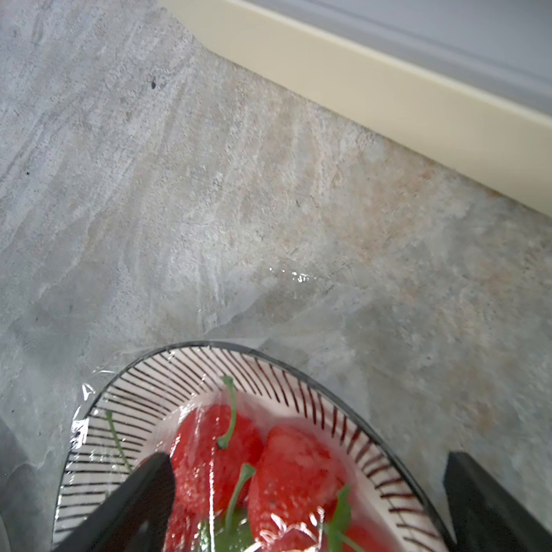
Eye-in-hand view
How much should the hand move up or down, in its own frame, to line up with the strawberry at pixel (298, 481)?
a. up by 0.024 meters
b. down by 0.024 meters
b.
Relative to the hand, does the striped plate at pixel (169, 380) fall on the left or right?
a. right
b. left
b.
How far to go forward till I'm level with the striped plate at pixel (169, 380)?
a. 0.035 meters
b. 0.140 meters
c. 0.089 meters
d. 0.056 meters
d.
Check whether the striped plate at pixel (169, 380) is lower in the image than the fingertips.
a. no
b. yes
a.
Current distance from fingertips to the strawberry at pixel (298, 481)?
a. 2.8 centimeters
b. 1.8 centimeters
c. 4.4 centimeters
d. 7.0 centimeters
a.
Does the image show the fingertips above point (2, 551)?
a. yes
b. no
a.
